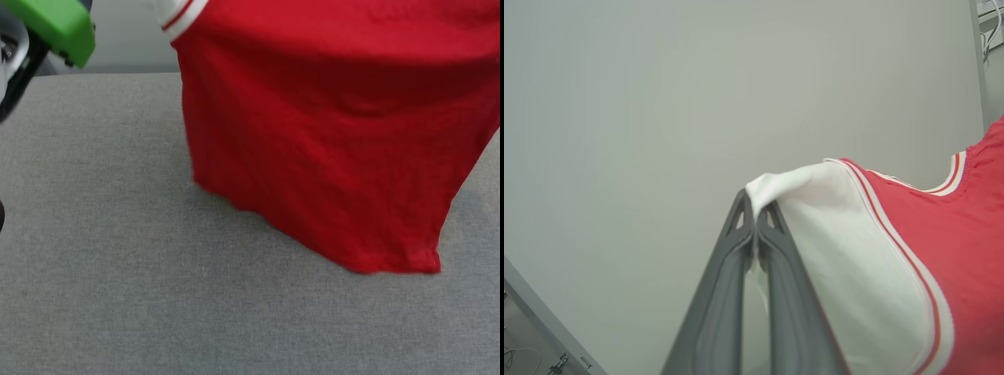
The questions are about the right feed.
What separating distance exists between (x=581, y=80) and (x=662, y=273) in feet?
1.325

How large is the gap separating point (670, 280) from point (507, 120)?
0.424m

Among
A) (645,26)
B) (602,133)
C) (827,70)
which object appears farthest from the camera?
(827,70)

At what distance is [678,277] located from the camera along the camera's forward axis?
55.3cm

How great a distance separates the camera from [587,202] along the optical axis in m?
0.466

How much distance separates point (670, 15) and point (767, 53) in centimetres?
18.2

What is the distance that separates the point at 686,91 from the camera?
1.515ft

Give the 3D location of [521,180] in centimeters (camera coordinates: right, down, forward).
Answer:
(-41.5, -1.2, 42.7)

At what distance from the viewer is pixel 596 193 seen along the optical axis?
1.531ft

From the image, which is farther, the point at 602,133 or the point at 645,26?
the point at 602,133

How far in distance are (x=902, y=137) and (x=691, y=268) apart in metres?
0.580

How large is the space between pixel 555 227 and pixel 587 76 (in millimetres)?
287

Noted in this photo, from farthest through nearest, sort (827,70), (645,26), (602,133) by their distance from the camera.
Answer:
(827,70) → (602,133) → (645,26)

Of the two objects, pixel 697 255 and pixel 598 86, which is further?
pixel 697 255

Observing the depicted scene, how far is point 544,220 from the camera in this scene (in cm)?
45.4

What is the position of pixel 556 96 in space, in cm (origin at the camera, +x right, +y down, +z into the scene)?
(-34.0, -15.6, 41.1)

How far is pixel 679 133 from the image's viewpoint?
478mm

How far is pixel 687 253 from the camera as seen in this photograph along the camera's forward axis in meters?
0.544

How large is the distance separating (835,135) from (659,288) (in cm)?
51.0

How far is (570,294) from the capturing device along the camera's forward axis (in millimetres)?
502

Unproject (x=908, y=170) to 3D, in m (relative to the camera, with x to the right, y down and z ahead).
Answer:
(0.386, -0.042, 0.643)

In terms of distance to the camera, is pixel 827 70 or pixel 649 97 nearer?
pixel 649 97

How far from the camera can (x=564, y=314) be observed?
508mm
